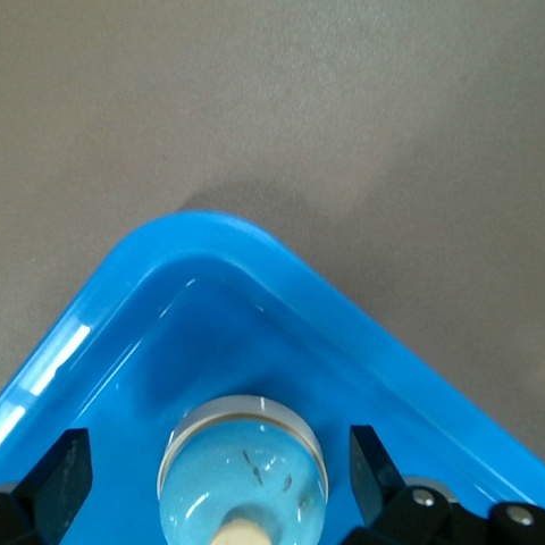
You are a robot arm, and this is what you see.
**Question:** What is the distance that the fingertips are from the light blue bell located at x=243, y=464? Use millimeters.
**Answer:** around 26 millimetres

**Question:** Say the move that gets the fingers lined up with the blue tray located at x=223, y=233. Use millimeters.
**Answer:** right 3 millimetres; up 75 millimetres

